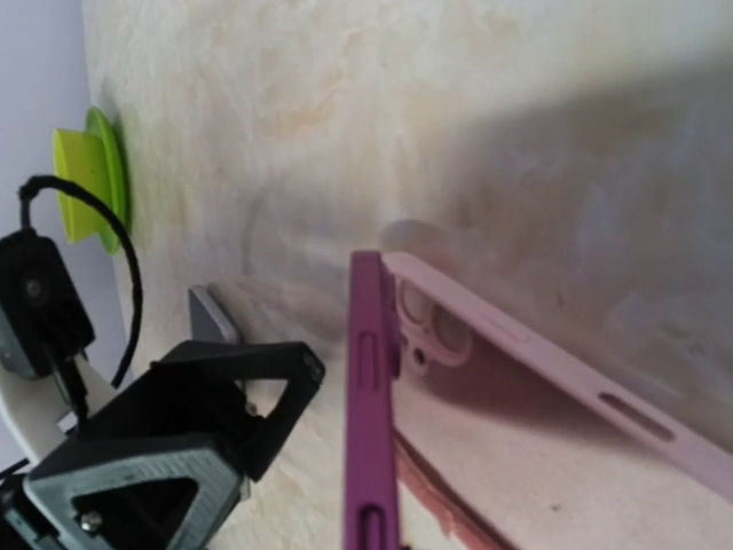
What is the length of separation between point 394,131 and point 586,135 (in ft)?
0.234

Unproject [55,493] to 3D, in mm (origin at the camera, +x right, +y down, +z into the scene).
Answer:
(-99, 71, 170)

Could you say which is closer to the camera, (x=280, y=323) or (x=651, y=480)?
(x=651, y=480)

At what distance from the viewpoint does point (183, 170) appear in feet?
1.209

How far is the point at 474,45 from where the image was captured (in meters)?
0.148

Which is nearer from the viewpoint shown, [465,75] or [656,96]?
[656,96]

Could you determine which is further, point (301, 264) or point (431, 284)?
point (301, 264)

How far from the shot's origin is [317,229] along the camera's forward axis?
0.773 ft

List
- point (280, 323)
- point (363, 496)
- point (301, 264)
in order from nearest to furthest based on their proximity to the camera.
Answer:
point (363, 496), point (301, 264), point (280, 323)

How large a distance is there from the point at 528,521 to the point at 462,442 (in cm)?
3.3

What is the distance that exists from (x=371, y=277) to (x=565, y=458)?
0.240 feet

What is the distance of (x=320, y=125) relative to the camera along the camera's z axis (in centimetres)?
21.9

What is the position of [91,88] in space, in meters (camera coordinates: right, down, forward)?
(-0.311, -0.215, 0.621)

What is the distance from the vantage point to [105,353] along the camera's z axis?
2.332 feet

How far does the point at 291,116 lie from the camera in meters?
0.237

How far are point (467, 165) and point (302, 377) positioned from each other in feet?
0.322

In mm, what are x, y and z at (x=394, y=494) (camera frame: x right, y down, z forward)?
(5, 30, 76)

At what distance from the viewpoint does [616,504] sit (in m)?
0.135

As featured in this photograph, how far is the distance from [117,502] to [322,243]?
12.4 cm

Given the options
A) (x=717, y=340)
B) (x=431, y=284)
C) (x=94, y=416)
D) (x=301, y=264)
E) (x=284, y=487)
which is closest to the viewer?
(x=717, y=340)

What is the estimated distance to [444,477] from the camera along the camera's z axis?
0.194m

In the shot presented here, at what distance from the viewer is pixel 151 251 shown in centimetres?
48.5

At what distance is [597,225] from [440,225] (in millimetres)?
55
